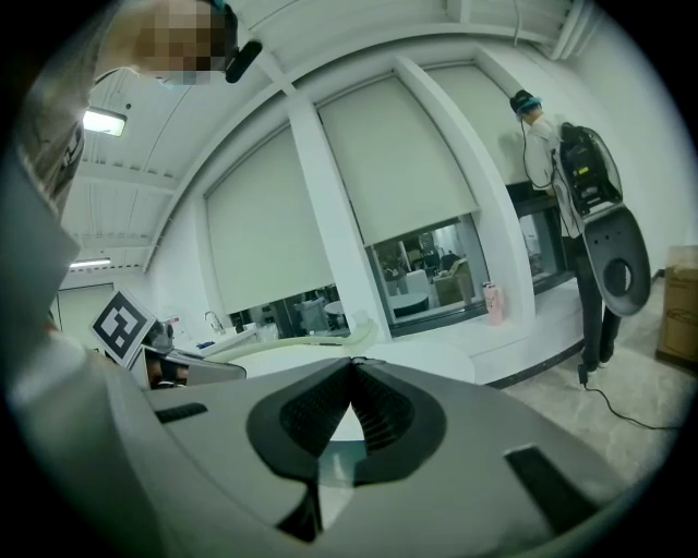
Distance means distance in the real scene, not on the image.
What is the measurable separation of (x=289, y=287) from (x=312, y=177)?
838 mm

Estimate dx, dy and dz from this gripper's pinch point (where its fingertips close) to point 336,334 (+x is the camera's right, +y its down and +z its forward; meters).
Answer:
(-0.104, 0.424, 1.282)

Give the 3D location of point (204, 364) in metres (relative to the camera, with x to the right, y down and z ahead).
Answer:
(-0.169, 0.100, 0.143)

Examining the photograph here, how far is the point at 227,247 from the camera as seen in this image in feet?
4.97

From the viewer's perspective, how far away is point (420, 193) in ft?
3.04

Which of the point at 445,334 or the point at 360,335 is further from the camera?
the point at 445,334

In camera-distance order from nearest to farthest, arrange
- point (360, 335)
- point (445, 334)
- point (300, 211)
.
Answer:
point (360, 335) → point (445, 334) → point (300, 211)

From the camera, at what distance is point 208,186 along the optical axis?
152.8 centimetres

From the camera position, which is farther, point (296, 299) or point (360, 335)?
point (296, 299)

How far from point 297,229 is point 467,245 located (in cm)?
127.8

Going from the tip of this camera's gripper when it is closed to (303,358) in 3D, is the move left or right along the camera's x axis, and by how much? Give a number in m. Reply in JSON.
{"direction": "left", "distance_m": 0.290}

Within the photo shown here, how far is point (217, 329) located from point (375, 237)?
165.0 centimetres

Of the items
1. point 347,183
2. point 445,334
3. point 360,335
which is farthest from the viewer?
point 347,183

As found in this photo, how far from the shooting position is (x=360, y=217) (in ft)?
3.50

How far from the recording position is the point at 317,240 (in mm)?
1159

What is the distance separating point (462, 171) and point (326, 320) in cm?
155.6

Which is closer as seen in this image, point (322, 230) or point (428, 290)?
point (322, 230)

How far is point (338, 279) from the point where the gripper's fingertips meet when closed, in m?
0.89

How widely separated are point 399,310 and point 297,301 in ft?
3.05

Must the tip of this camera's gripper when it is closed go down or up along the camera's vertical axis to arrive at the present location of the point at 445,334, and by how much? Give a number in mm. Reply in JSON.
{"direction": "down", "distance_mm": 304}

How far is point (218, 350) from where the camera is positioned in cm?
88.4

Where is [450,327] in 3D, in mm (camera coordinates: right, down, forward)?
(690, 328, 995)

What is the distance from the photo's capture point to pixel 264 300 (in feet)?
4.57

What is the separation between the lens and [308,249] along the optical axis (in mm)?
1191

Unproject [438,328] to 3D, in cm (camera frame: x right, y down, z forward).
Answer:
(62.8, 34.6, 104.9)

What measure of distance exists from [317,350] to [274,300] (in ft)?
2.06

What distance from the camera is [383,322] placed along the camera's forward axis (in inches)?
38.82
